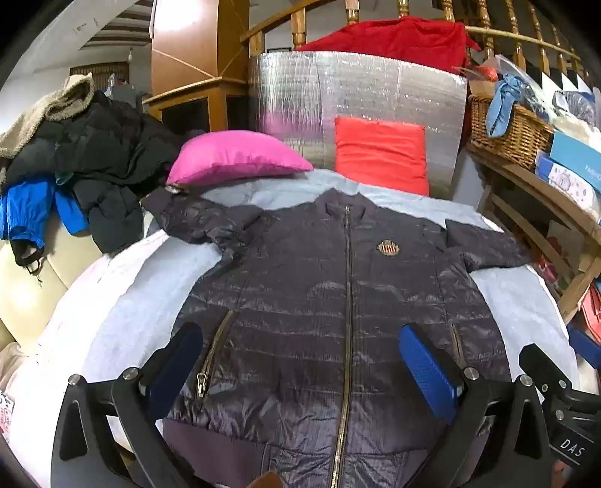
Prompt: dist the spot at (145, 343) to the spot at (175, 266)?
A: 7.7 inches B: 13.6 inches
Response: A

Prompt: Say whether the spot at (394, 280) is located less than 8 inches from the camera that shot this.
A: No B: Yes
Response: A

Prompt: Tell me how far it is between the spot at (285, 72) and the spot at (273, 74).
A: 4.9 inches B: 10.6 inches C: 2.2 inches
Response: C

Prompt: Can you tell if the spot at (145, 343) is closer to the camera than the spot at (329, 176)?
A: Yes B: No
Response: A

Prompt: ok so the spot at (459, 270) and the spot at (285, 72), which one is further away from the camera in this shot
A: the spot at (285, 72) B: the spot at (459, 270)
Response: A

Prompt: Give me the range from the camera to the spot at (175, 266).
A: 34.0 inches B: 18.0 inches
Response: B

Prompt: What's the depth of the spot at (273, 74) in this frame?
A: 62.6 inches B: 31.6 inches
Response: B

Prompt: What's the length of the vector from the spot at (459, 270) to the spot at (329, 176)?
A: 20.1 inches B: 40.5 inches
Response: A

